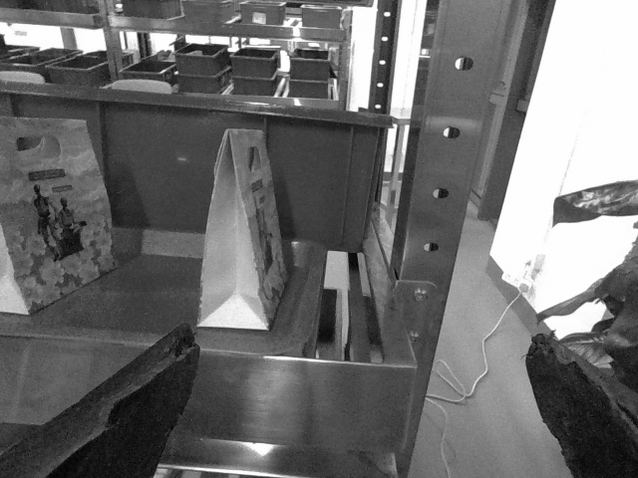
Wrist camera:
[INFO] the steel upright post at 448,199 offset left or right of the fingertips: Right: 9 centimeters
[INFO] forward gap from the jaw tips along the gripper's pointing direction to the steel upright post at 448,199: 25 centimeters
